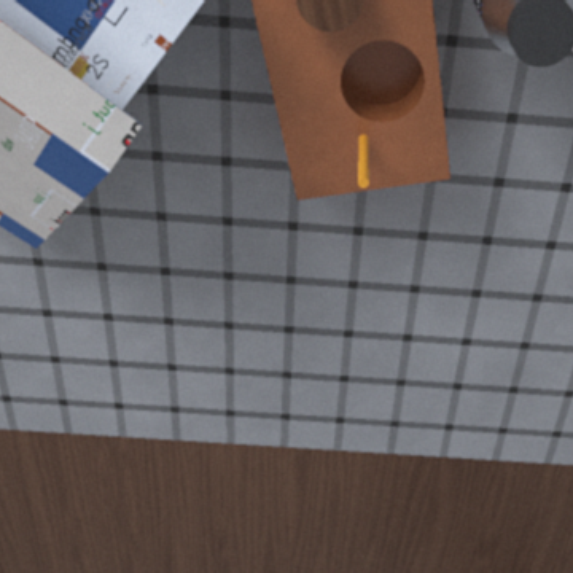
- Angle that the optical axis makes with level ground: 55°
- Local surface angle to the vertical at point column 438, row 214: 90°
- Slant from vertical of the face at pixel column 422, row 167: 90°
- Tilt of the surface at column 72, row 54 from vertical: 90°
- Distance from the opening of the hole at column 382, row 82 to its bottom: 28mm
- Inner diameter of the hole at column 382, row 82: 47mm
